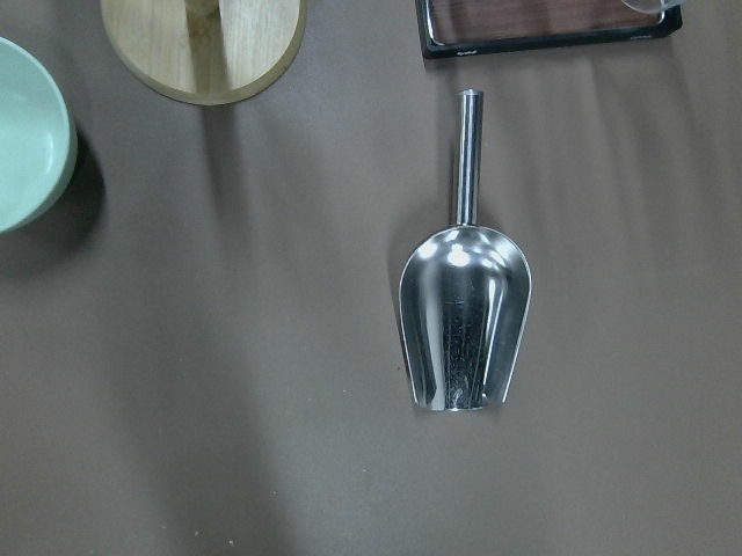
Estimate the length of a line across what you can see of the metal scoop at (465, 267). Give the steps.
Actual span ≈ 23.4 cm
Endpoints: (465, 90), (465, 409)
Apparent span = 409 - 90 = 319 px
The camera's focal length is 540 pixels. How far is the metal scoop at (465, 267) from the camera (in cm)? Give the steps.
Distance from the camera = focal length × actual span / apparent span = 540 × 23.4 / 319 = 39.6 cm
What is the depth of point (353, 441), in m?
0.41
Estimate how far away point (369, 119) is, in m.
0.42
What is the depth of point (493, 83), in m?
0.43
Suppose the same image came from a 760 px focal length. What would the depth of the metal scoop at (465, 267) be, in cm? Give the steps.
Distance from the camera = focal length × actual span / apparent span = 760 × 23.4 / 319 = 55.7 cm
